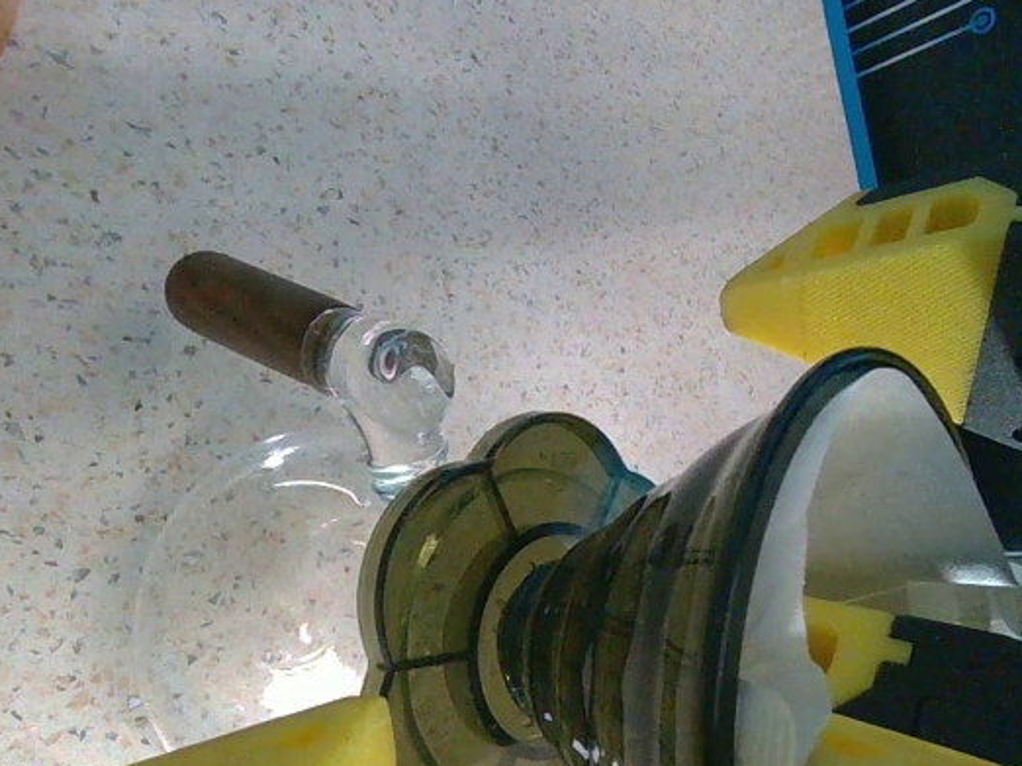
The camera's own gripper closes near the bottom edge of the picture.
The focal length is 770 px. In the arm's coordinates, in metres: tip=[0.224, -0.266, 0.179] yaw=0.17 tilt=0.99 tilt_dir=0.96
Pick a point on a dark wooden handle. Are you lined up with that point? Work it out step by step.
Dark wooden handle: pixel (257, 314)
Where the gripper would land if lowered straight down: (570, 741)
Offset right in the image ≈ 0.001 m
Offset up in the image ≈ 0.081 m
Image right, in the arm's axes = (cos(yaw), sin(yaw)) = (cos(0.17), sin(0.17)) = (0.986, 0.169)
Image up, in the arm's axes = (-sin(yaw), cos(yaw)) = (-0.169, 0.986)
Move = offset right · image right + offset up · image up = 0.001 · (0.986, 0.169) + 0.081 · (-0.169, 0.986) = (-0.013, 0.080) m
New position = tip + move = (0.224, -0.266) + (-0.013, 0.080) = (0.211, -0.186) m
Distance to move = √((-0.013)² + 0.080²) = 0.081 m
Lined up (within 0.02 m)? 0.081 ≥ 0.02, so no
